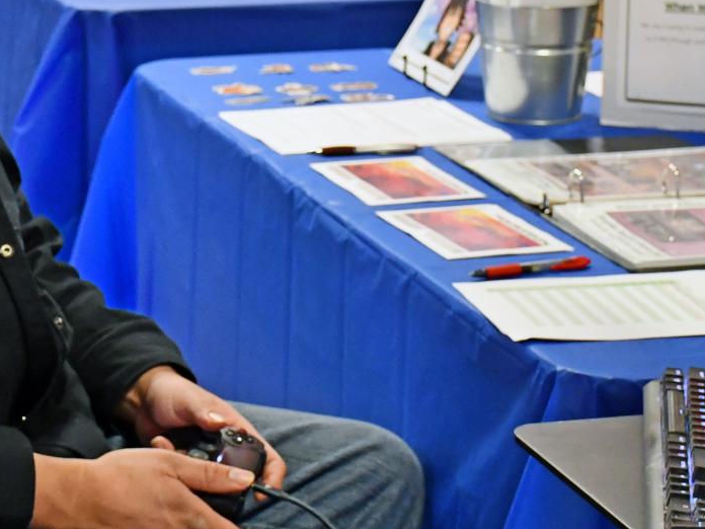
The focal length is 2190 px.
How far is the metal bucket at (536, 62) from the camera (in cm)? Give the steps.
Opposite edges: (536, 6), (536, 125)
Real size across the view ≈ 14.0 cm
Size in the image = 125 - 6 = 119 px
Depth = focal length × real size / size in the image = 2190 × 14.0 / 119 = 257.6 cm
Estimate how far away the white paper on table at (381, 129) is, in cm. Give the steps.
Opposite edges: (220, 113), (508, 138)
Real size across the view ≈ 34.0 cm
Size in the image = √((508 - 220)² + (138 - 113)²) = 289 px
Depth = focal length × real size / size in the image = 2190 × 34.0 / 289 = 257.6 cm
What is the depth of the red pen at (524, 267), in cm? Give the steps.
Opposite edges: (472, 274), (591, 261)
Real size across the view ≈ 11.3 cm
Size in the image = √((591 - 472)² + (274 - 261)²) = 120 px
Depth = focal length × real size / size in the image = 2190 × 11.3 / 120 = 206.2 cm
